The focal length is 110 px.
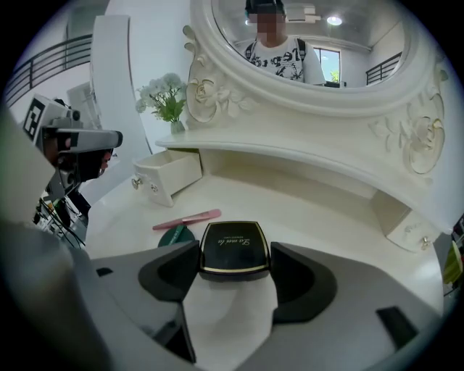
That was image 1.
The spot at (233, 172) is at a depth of two hundred fifty-nine millimetres.
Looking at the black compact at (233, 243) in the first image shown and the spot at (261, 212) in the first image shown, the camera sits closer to the black compact at (233, 243) in the first image shown.
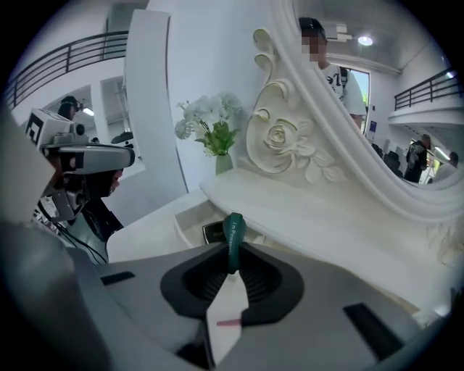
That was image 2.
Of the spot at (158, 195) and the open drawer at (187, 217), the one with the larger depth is the spot at (158, 195).
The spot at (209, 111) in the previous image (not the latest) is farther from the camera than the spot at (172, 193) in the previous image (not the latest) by sixty-five millimetres.
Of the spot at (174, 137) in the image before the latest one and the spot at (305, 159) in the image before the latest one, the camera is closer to the spot at (305, 159) in the image before the latest one.
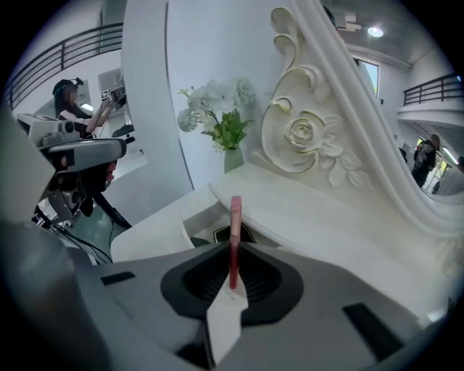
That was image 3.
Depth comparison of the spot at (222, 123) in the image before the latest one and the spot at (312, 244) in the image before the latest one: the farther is the spot at (222, 123) in the image before the latest one.
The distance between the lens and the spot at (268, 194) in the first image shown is one hundred ninety-five millimetres.
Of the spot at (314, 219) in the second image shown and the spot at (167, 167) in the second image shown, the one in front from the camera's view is the spot at (314, 219) in the second image shown.
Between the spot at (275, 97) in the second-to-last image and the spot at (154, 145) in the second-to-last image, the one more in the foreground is the spot at (275, 97) in the second-to-last image.
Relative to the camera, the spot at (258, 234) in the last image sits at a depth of one hundred ninety-three millimetres.
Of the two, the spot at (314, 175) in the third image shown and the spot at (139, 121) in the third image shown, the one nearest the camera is the spot at (314, 175) in the third image shown.
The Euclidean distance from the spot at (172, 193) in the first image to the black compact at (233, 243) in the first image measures one hundred fifty-eight millimetres.
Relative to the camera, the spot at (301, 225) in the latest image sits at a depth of one hundred thirty millimetres.
